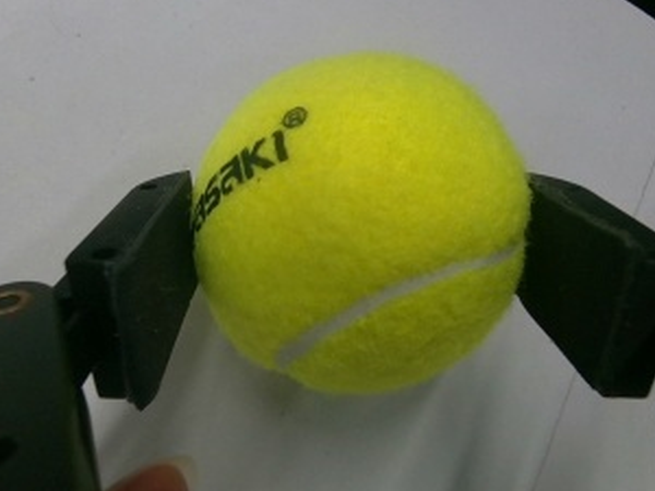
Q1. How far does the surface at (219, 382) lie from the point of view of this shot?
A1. Around 11.3 centimeters

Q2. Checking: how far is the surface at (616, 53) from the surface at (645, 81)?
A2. Around 1.7 centimeters

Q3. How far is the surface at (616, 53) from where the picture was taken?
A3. Around 19.8 centimeters

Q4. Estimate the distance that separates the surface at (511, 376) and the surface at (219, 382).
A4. Around 8.0 centimeters

